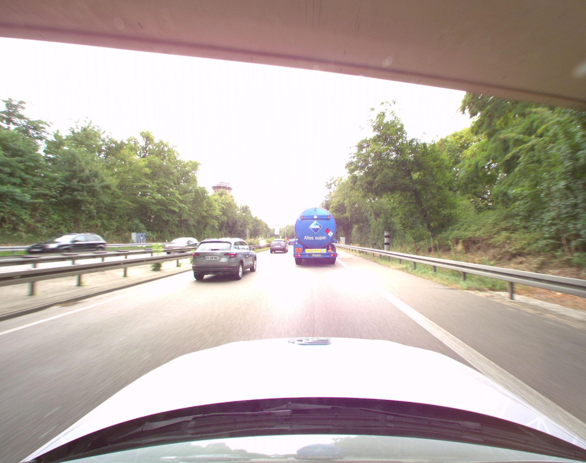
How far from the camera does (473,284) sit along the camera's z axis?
7.65 meters

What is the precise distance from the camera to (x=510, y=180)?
12.5 metres

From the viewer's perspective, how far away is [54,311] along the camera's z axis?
236 inches

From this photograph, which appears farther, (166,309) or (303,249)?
(303,249)

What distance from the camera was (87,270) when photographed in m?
8.16

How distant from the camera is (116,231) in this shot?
36.7 metres

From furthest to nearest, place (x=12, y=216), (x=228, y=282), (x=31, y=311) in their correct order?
1. (x=12, y=216)
2. (x=228, y=282)
3. (x=31, y=311)

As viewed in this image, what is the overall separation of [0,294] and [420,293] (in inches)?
427

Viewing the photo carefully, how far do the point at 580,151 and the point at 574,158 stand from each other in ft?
1.59

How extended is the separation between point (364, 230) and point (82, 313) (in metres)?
34.2

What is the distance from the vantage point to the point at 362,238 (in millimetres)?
37468

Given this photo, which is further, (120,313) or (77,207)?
(77,207)

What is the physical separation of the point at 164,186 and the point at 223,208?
32.5 m

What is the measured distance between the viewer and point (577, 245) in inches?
322

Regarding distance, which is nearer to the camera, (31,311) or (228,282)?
(31,311)

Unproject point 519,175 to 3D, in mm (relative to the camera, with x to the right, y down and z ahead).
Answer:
(9365, -2275, 10422)

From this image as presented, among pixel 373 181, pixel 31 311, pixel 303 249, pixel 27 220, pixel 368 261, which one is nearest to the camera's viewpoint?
pixel 31 311

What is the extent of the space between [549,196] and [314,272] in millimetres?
9900

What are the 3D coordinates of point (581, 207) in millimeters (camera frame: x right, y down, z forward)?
(9361, -752, 8067)

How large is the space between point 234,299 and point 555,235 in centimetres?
1114

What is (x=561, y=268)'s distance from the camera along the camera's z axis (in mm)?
8467

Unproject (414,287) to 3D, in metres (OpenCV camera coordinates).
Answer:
(3.80, 1.73, 7.93)

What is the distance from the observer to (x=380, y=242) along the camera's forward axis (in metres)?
28.7
